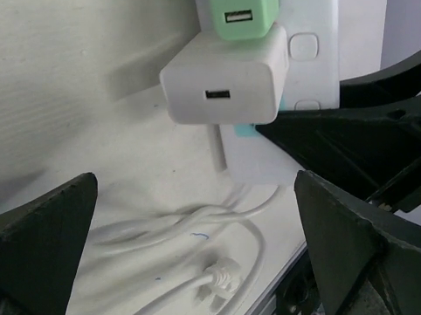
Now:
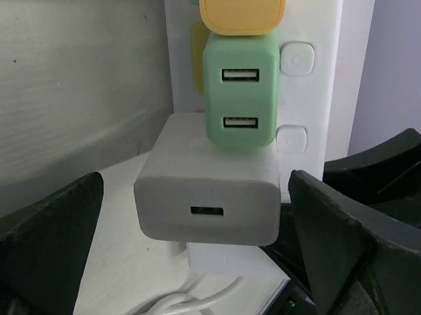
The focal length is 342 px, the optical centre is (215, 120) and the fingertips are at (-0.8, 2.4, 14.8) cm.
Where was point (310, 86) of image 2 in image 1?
out of view
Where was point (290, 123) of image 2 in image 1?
[301, 31]
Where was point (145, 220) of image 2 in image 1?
[172, 107]
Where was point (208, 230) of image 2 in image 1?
[220, 112]
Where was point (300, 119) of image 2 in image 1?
[309, 26]
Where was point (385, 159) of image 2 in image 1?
[411, 67]
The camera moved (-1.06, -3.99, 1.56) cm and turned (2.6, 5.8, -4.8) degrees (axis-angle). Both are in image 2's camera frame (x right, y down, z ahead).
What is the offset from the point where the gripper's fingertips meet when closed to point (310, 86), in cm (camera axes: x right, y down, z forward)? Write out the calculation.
Match in image 1: out of view, so can't triangulate
Depth: about 15.6 cm
Right of the camera = (x - centre x) * depth / focal length = (310 - 215) * 15.6 / 342 = 4.3 cm
Down from the camera = (y - centre y) * depth / focal length = (86 - 120) * 15.6 / 342 = -1.6 cm
From the fingertips = (right, down, depth) - fingertips = (4.3, -1.6, 15.6) - (-0.8, 2.4, 14.8) = (5.1, -4.0, 0.8) cm
Would closing now pinch that exact spot? no
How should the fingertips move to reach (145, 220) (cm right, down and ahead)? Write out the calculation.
Match in image 1: (172, 107)
Lens distortion: small
Without the rotation = (172, 107) rotated by (-2.6, -5.8, 4.8) degrees = (137, 117)
Shift in y = 117 - 220 = -103 px
Pixels from centre = 117 - 120 = -3 px
Depth = (focal length * move down - pixels from centre * move ahead) / shift = (342 * (-3.99) - (-3) * 1.56) / (-103) = (-1364.58 - (-4.68)) / (-103) = -1359.9 / (-103) = 13.2 cm
Right of the camera = (x - centre x) * depth / focal length = (145 - 215) * 13.2 / 342 = -2.7 cm
Down from the camera = (y - centre y) * depth / focal length = (220 - 120) * 13.2 / 342 = 3.9 cm
From the fingertips = (right, down, depth) - fingertips = (-2.7, 3.9, 13.2) - (-0.8, 2.4, 14.8) = (-1.9, 1.5, -1.6) cm
Would closing now pinch that exact spot? yes
